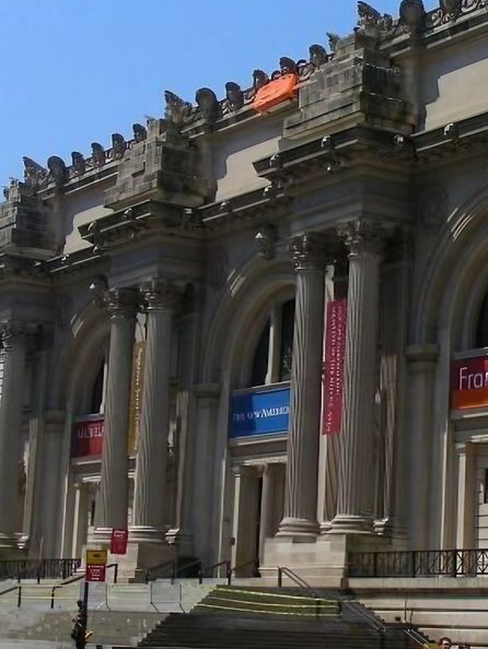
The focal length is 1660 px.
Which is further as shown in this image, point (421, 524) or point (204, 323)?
point (204, 323)

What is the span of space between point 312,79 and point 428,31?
4.04m

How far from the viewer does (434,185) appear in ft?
153

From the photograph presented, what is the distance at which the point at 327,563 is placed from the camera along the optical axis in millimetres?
44716

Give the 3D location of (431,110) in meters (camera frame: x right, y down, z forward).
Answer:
(5.32, -6.07, 47.08)

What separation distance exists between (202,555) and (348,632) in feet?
48.1

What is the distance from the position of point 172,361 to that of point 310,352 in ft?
31.6

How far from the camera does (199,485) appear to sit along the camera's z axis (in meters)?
55.2

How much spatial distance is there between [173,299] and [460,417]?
13.7 metres

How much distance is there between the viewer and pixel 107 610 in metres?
43.2

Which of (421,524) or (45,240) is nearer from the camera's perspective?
(421,524)

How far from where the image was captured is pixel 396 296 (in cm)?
4728

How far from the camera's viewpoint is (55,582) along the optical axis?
54.5 m

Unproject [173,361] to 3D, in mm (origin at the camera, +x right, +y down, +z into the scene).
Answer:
(-2416, 1254, 56843)

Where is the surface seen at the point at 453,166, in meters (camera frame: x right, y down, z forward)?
(5.77, -4.36, 45.78)

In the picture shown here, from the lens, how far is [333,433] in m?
46.9

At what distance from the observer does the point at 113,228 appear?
2223 inches

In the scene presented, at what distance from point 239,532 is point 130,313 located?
879 centimetres

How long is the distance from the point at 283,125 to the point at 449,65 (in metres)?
6.42

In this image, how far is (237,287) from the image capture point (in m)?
54.2
